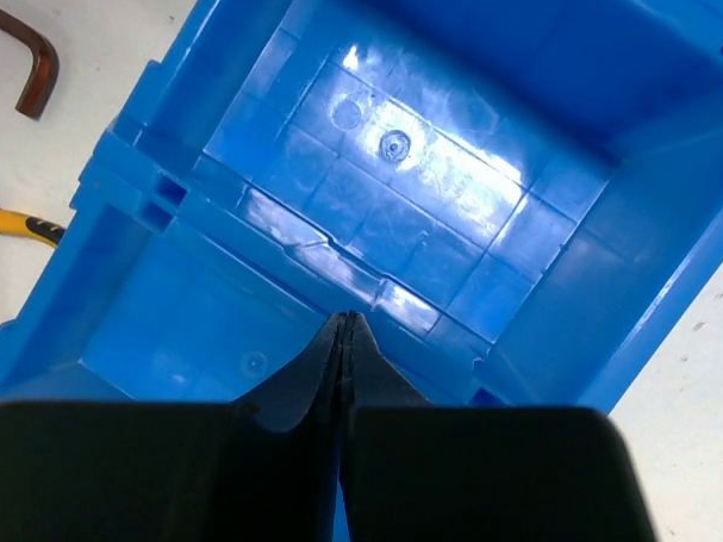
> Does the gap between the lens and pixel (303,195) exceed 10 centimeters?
yes
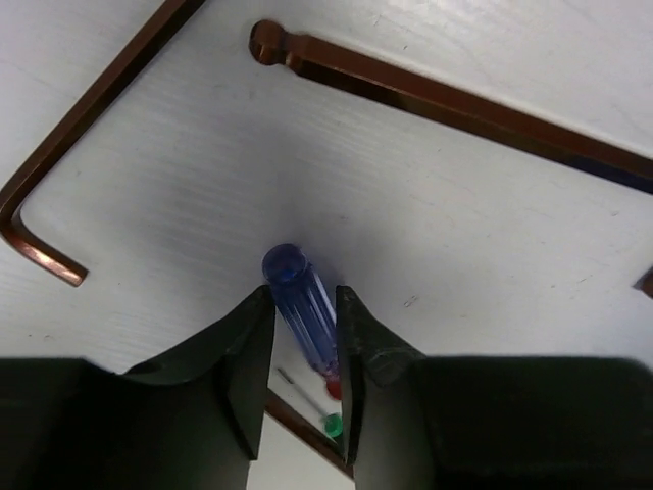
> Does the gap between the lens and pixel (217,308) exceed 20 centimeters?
no
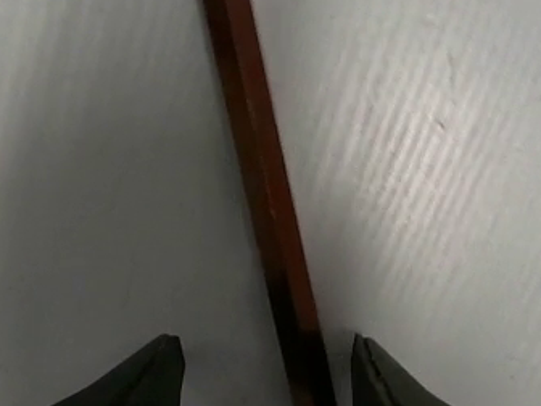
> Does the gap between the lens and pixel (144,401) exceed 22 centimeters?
no
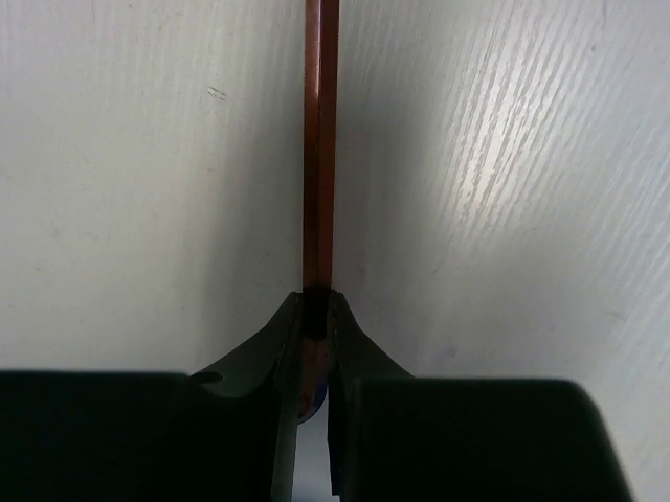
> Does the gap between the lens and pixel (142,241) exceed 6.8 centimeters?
yes
